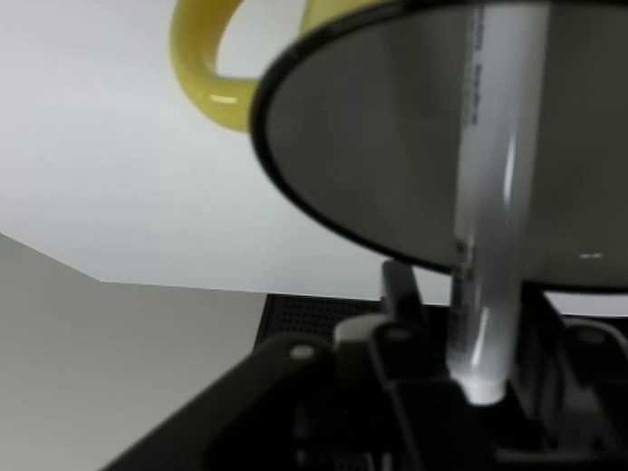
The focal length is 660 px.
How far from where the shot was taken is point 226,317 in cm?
95.8

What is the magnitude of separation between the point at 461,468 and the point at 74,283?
1.069m

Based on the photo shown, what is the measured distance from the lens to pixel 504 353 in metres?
0.139

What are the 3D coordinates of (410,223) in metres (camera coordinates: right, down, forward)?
(0.020, -0.003, 0.139)

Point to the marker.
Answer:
[497,172]

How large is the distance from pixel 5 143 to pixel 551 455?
0.351 meters

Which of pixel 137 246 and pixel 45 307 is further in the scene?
pixel 45 307

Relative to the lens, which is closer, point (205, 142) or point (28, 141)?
point (205, 142)

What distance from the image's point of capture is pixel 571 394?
0.364 ft

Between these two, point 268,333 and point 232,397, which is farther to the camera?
point 268,333

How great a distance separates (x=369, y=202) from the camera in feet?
0.429

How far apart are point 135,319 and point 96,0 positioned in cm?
83.2

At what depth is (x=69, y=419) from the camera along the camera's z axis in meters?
1.005

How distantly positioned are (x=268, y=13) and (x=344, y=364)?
0.133 meters

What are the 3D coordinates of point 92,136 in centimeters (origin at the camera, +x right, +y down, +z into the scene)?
(-11.1, -5.0, 33.7)

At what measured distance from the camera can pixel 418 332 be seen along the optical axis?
128 millimetres

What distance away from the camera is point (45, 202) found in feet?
1.488

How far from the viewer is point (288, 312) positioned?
2.830ft
